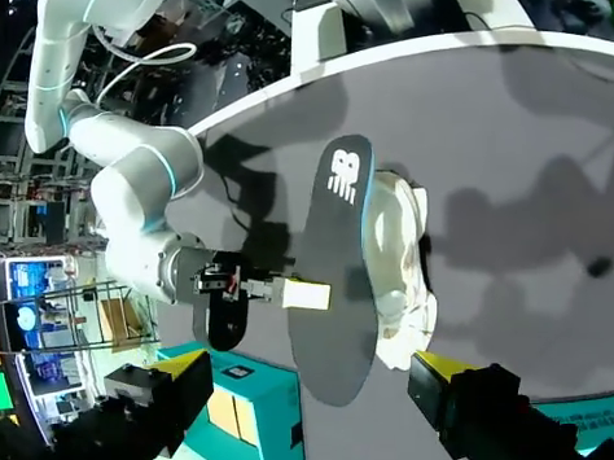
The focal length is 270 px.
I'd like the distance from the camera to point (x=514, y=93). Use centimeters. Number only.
31.1
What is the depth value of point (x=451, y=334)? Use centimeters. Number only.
35.9
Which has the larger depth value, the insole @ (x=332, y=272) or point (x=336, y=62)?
point (x=336, y=62)
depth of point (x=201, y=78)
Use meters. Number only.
2.126
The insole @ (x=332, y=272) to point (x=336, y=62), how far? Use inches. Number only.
18.8
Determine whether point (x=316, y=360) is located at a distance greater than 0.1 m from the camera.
yes
